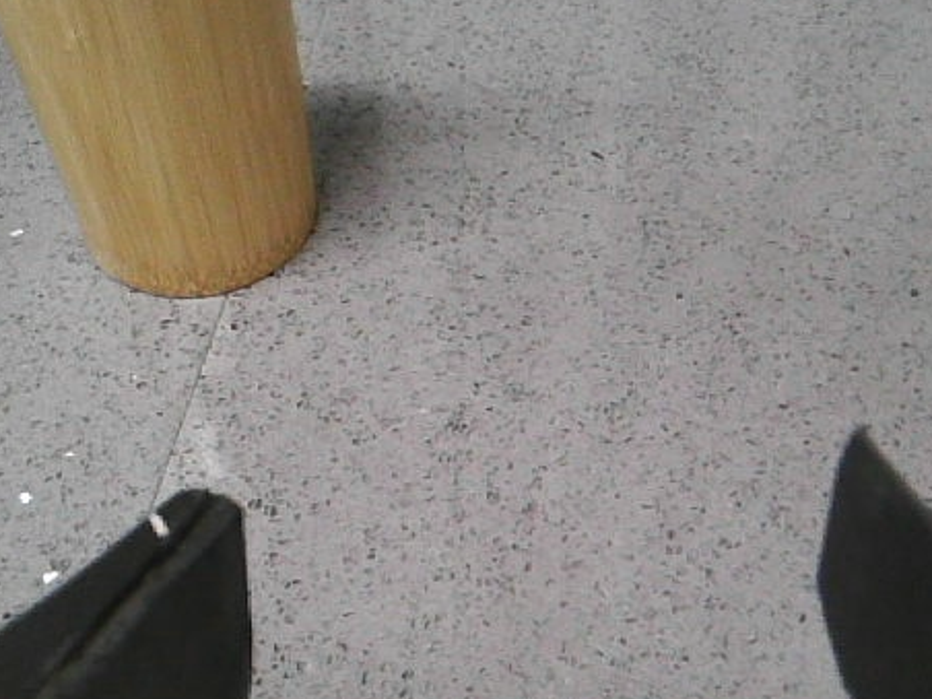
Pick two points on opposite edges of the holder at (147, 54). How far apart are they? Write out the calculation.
Real size: about 7.8 cm
Edges: (17, 62), (296, 38)
Apparent size = sqrt((296 - 17)^2 + (62 - 38)^2) = 280 px
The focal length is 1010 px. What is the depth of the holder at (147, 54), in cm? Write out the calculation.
Depth = focal length * real size / apparent size = 1010 * 7.8 / 280 = 28.1 cm
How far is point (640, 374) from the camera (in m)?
0.333
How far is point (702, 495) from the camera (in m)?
0.306
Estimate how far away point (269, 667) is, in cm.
26.8
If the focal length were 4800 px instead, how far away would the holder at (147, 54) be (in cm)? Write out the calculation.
Depth = focal length * real size / apparent size = 4800 * 7.8 / 280 = 133.7 cm
